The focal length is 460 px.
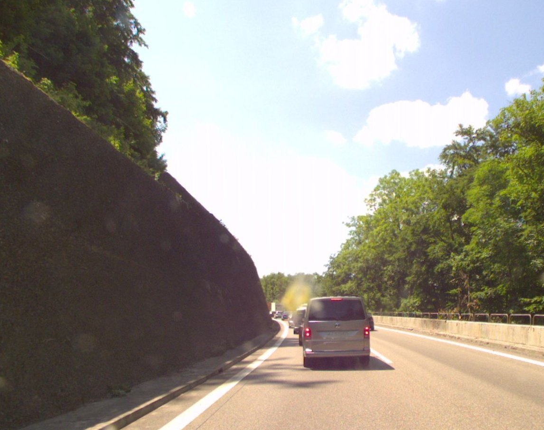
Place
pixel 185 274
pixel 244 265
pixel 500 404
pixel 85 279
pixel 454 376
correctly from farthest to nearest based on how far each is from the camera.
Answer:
pixel 244 265 > pixel 185 274 > pixel 454 376 > pixel 85 279 > pixel 500 404

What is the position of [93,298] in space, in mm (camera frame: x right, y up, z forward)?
(-3155, -1522, 8495)

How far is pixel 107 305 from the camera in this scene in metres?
8.98

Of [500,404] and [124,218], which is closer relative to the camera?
[500,404]

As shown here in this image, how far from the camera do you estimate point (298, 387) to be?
871cm

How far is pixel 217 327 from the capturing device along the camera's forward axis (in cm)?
1682

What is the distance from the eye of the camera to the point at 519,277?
25640 millimetres

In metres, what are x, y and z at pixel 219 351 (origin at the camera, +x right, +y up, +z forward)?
(-1.72, -4.49, 15.08)

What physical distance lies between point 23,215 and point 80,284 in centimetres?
144

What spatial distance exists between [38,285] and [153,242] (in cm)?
602

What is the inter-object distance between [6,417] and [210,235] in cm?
1692

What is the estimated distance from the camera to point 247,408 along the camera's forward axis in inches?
269

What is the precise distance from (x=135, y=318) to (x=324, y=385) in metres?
4.26

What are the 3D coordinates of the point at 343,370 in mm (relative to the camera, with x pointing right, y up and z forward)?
(1802, -3858, 11052)

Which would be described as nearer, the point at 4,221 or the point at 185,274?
the point at 4,221

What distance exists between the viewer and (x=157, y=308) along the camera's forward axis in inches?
451

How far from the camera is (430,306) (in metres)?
49.5

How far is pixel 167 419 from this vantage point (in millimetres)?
6269

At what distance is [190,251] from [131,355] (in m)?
7.98

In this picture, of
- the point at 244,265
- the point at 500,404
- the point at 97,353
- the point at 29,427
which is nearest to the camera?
the point at 29,427

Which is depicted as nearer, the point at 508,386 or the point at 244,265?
the point at 508,386

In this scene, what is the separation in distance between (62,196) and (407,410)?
6.99 metres

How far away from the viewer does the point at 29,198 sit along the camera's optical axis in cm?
789
